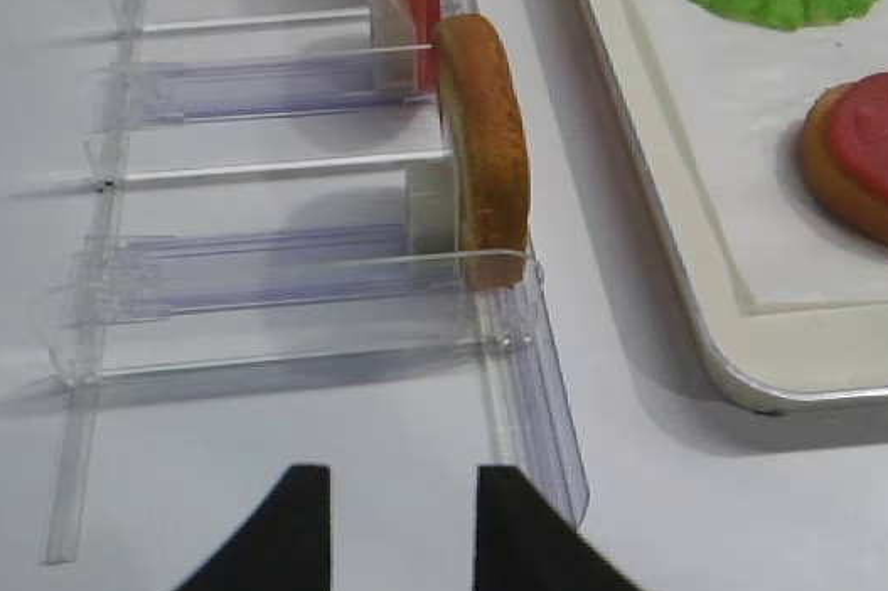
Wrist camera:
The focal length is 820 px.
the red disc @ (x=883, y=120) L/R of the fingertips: Right
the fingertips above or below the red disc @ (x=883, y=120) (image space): Below
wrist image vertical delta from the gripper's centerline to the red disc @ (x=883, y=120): 1.0 in up
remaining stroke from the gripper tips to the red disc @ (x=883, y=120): 10.1 in
